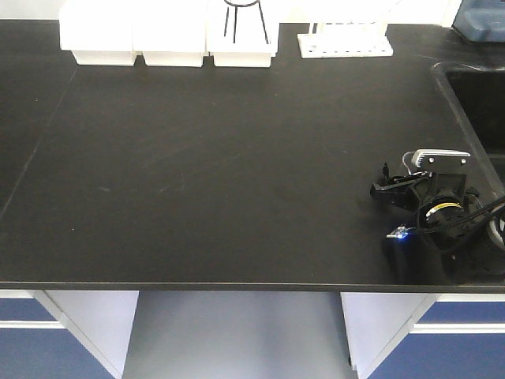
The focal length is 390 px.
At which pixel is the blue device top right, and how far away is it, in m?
(475, 20), 0.948 m
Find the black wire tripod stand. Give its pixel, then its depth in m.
(261, 15), 1.013 m
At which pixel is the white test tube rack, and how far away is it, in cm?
(330, 39), 93.6 cm
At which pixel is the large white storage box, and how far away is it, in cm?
(84, 25), 92.5 cm
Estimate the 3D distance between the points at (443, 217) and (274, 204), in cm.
25.4
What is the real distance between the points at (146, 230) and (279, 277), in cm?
22.3
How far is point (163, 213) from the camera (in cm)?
63.4
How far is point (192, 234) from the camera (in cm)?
60.9
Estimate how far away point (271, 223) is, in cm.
62.8
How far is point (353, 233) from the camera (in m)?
0.612
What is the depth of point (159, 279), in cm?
56.2
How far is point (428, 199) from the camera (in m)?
0.556
